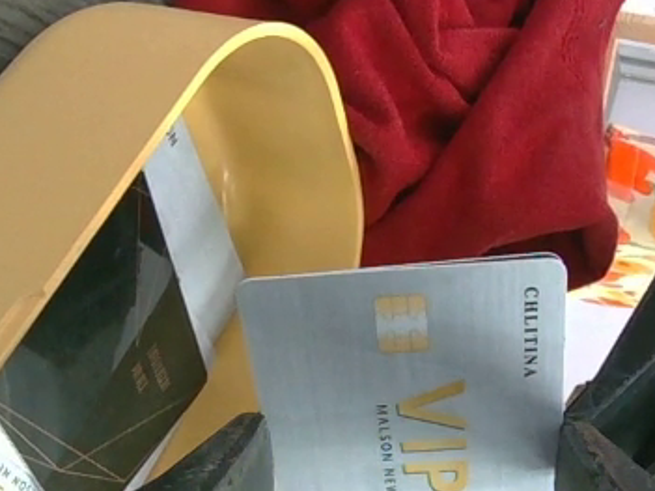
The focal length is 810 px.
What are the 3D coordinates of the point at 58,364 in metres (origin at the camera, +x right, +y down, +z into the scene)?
(-0.053, 0.024, 0.165)

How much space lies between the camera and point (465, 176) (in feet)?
0.657

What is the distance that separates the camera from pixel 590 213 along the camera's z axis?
20.0cm

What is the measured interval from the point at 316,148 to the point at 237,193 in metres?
0.031

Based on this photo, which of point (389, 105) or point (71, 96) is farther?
point (389, 105)

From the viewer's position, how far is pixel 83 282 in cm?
16.6

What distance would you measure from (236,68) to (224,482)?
0.100m

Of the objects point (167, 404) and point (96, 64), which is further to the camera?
point (167, 404)

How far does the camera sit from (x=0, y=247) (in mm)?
126

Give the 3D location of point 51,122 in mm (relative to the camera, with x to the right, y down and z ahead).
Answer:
(-45, -20, 141)

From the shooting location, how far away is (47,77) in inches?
5.83

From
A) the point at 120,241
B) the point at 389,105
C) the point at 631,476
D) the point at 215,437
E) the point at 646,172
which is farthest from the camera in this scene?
the point at 646,172

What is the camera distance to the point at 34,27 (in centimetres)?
16.4

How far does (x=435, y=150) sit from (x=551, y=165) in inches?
1.16

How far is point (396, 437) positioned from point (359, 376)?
0.015m

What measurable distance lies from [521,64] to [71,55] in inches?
4.40

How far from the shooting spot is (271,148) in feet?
0.678

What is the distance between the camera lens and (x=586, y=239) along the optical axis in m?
0.211

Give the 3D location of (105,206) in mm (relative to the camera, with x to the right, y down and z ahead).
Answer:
(-33, -6, 127)

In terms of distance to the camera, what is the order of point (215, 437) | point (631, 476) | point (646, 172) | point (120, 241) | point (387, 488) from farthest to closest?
point (646, 172), point (120, 241), point (387, 488), point (215, 437), point (631, 476)

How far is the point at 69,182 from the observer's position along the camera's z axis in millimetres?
131

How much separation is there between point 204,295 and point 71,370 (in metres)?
0.047

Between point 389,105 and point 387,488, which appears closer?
point 387,488
